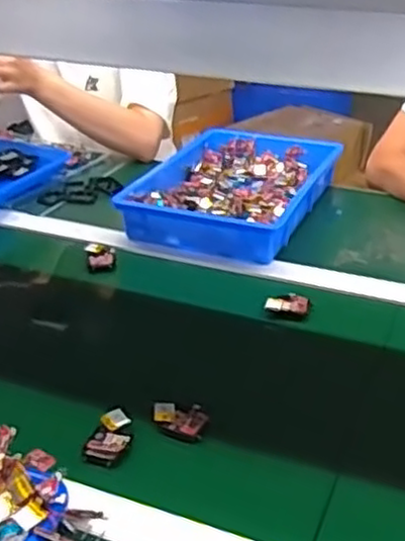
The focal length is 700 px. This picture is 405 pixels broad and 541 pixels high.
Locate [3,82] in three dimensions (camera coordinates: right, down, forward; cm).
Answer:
(-30.9, -29.3, 110.7)

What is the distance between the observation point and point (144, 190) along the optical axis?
1.005 m

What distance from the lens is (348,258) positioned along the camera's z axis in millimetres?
925

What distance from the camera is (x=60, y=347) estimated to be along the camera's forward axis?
4.728ft

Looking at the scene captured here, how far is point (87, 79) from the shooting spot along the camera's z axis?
1.299 m

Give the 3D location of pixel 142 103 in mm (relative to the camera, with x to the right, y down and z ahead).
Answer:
(-105, -297, 1254)

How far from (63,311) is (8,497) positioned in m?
0.948

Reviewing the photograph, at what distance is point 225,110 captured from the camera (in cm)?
272.1

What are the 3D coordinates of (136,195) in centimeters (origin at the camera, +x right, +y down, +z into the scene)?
(-9.0, -10.4, 97.8)

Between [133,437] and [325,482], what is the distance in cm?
17.7

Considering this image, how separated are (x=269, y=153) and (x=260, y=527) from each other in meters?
0.728

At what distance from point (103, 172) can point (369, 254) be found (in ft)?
1.595

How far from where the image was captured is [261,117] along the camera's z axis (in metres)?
2.698

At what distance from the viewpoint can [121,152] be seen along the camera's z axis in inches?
48.58

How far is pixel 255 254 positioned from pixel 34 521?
0.476 m

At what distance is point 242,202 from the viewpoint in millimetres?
1005

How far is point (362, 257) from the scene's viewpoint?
928 mm
